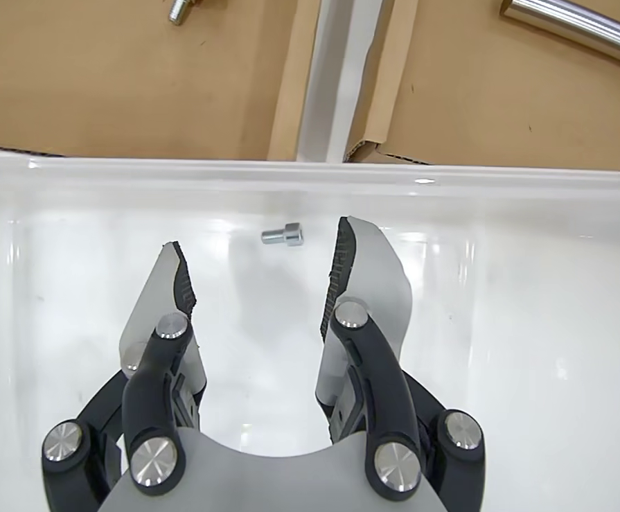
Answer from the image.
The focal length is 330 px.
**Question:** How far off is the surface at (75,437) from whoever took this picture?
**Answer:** 2.7 inches

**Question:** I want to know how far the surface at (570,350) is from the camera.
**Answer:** 7.7 inches

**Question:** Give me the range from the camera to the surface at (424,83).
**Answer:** 6.9 inches

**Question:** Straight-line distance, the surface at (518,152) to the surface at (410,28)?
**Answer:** 4.1 inches

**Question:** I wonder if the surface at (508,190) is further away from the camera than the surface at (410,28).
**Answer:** yep

